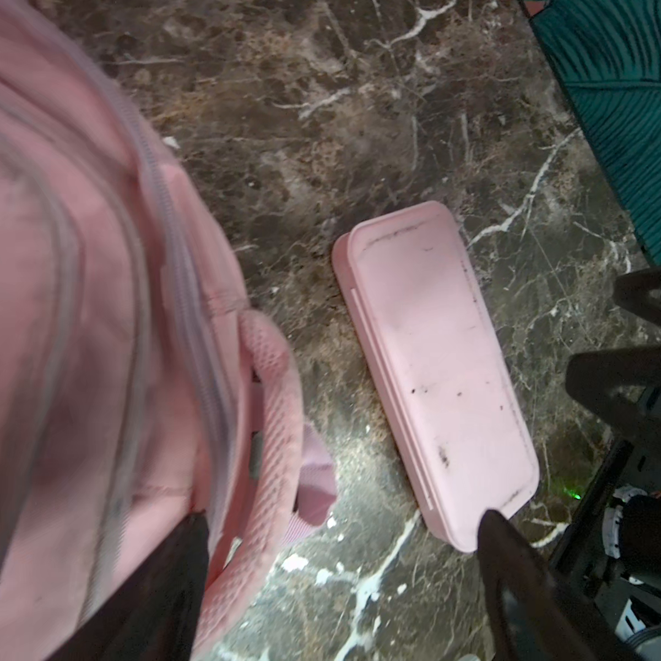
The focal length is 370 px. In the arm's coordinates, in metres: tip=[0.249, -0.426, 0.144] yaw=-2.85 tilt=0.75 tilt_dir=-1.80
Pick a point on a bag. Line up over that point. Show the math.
Bag: at (14, 469)
Going straight down, the gripper lands at: (271, 478)
Offset right in the picture ≈ -0.083 m
Offset up in the picture ≈ 0.010 m
Picture right, in the arm's axes = (cos(yaw), sin(yaw)) = (cos(-2.85), sin(-2.85)) = (-0.958, -0.287)
Picture up, in the arm's axes = (-sin(yaw), cos(yaw)) = (0.287, -0.958)
Move = offset right × picture right + offset up × picture up = -0.083 × (-0.958, -0.287) + 0.010 × (0.287, -0.958) = (0.082, 0.014) m
Target = tip + move = (0.249, -0.426) + (0.082, 0.014) = (0.331, -0.412) m
Distance to move = √(0.082² + 0.014²) = 0.083 m
Lined up to begin with (within 0.02 m)? 0.083 ≥ 0.02, so no
